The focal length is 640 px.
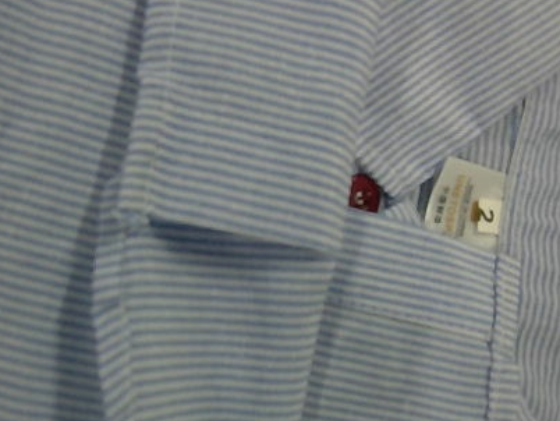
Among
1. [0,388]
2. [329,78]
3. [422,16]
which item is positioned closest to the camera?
[0,388]

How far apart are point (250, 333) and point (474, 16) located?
0.361ft

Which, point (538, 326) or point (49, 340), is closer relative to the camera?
point (49, 340)

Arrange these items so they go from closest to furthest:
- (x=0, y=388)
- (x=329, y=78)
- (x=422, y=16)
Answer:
(x=0, y=388) → (x=329, y=78) → (x=422, y=16)

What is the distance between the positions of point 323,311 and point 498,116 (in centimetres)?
7.7

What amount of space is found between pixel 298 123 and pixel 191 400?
0.232 feet

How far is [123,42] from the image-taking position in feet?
0.501

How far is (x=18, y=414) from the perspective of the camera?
0.458 ft

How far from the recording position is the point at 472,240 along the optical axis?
0.183 m

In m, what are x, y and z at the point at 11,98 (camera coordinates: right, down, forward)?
(-0.060, -0.025, 0.143)

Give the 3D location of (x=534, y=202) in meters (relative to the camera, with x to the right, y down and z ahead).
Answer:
(0.074, -0.002, 0.196)

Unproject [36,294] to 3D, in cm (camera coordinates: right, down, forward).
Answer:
(-5.5, 1.9, 14.3)

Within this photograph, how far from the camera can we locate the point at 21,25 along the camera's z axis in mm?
145

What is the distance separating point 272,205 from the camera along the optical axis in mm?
152

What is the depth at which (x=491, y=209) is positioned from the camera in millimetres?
186

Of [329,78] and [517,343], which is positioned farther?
[517,343]

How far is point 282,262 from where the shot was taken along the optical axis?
0.154 metres

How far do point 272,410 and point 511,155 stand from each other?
0.101m

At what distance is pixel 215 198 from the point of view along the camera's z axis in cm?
14.8

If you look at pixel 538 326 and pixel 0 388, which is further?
pixel 538 326

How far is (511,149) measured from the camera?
193mm

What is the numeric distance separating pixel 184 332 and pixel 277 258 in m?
0.028
